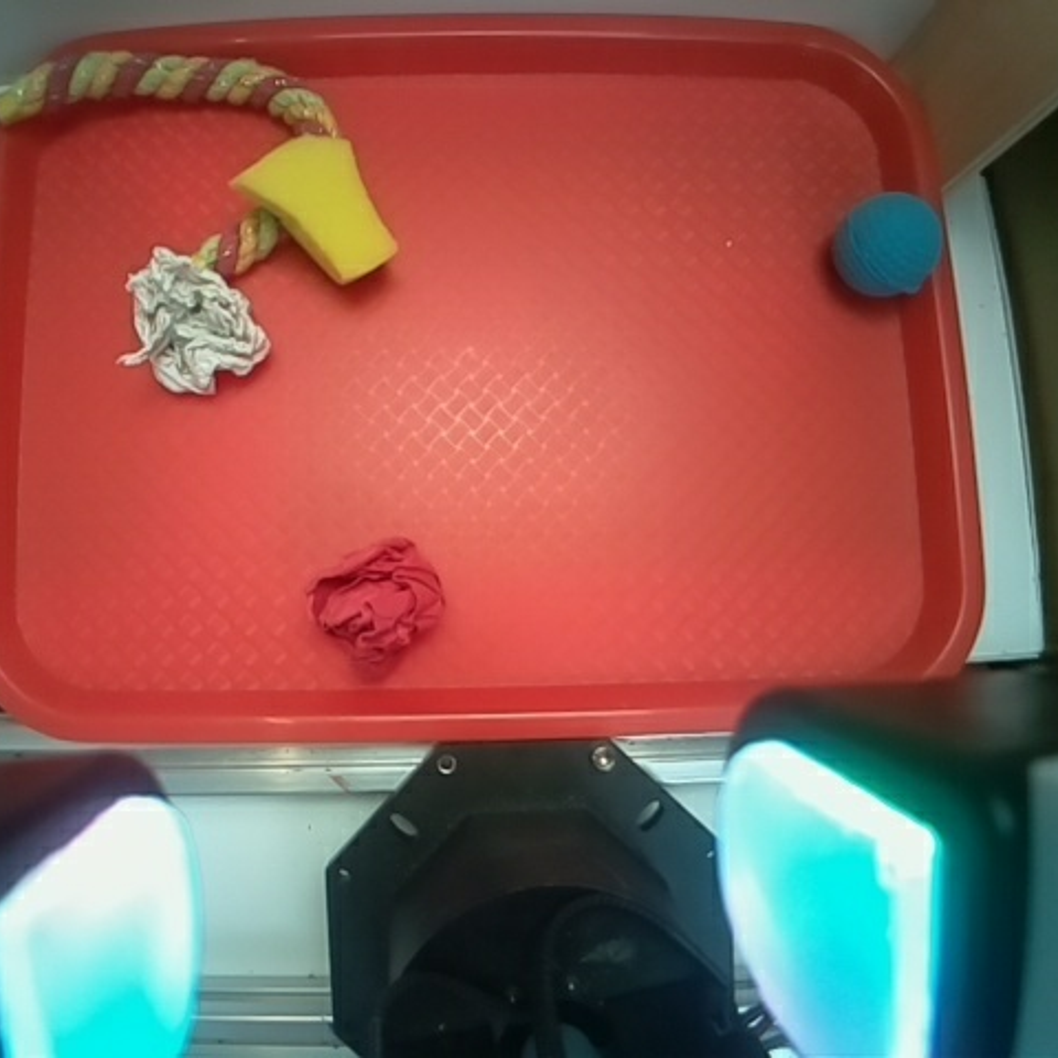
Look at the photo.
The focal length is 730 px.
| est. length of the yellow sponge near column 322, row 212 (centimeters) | 6 |
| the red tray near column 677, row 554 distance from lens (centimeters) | 29 |
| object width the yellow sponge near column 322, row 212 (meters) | 0.04 |
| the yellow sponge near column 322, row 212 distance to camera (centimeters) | 27 |
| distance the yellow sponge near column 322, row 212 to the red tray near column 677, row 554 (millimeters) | 192 |
